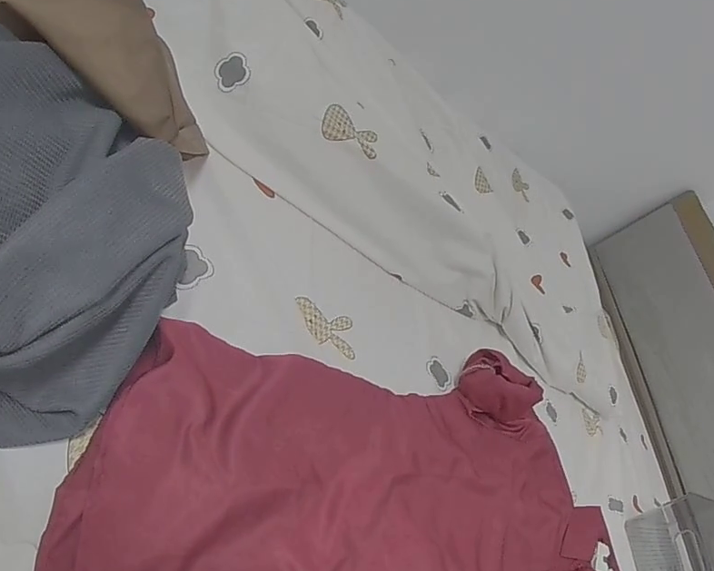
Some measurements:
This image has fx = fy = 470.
Input: From where this photo was taken, how far away is the point at (475, 262)? (Unit: inches) Leave out the unit.
Output: 27.7
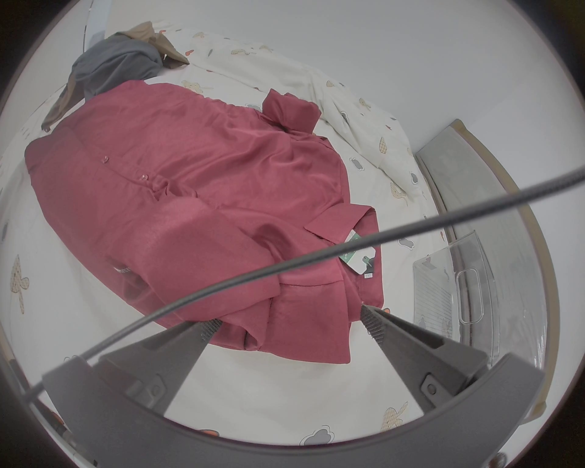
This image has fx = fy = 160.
Input: From where this photo was taken, how far away is the point at (378, 194)? (Unit: inches) Leave out the unit.
Output: 13.6
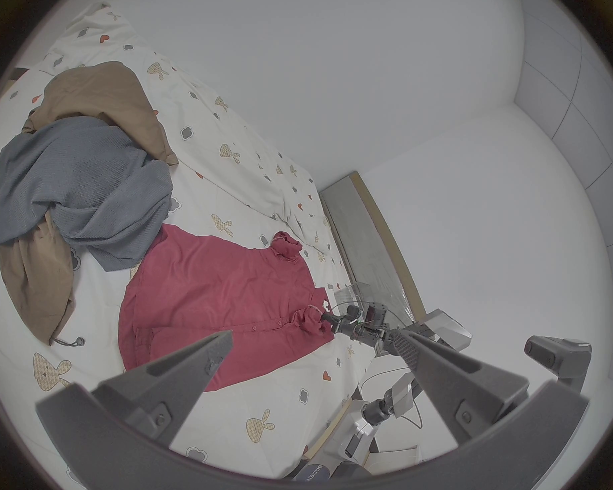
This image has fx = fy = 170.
Input: From where this photo was taken, how far away is the point at (302, 131)? (Unit: inches) Leave out the unit.
Output: 38.0
